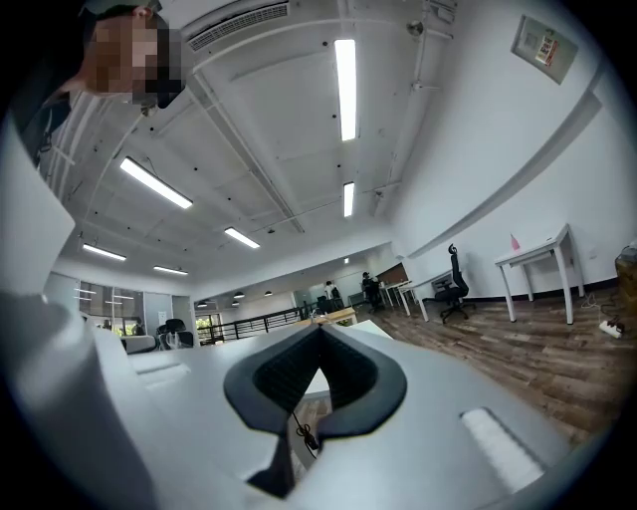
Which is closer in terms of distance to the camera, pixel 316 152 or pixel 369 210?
pixel 316 152

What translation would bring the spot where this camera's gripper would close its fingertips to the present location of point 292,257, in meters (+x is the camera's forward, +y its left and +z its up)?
(4.647, 0.986, -0.200)

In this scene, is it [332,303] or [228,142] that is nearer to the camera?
[228,142]

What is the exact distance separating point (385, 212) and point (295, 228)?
295.0 centimetres

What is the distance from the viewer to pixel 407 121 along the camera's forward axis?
1709 mm

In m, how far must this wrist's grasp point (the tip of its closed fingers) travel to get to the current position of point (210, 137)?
2.847

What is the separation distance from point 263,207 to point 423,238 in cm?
393.6

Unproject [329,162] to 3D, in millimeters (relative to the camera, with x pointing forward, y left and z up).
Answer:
(2663, -137, 1685)

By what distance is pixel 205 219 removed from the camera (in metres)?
3.213

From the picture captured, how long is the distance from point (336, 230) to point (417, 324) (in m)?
3.408

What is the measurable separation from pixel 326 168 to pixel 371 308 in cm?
480.3

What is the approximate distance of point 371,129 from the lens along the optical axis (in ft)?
6.711

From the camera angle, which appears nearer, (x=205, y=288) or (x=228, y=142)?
(x=228, y=142)

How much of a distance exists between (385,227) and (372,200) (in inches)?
40.17

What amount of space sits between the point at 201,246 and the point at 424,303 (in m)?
7.092

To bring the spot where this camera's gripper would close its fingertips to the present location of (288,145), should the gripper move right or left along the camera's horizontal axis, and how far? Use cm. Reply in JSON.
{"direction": "left", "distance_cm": 56.3}

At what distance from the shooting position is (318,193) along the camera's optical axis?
3460 mm

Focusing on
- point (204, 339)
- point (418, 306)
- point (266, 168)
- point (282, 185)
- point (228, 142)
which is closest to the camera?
point (228, 142)

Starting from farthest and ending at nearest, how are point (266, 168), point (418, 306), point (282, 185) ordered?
point (418, 306), point (282, 185), point (266, 168)

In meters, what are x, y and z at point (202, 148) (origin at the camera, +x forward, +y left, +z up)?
(1.705, 1.899, 1.590)

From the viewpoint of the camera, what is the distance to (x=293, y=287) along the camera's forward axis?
5599mm

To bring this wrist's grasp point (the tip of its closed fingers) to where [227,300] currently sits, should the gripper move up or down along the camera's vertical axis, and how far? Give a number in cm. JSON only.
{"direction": "down", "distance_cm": 185.8}

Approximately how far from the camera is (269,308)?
17.508 feet

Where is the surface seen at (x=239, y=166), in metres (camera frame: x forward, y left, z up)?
(2.293, 1.509, 1.496)

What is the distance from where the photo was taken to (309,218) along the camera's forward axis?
432.6cm

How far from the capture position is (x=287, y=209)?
356.3 centimetres

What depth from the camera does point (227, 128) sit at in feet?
4.985
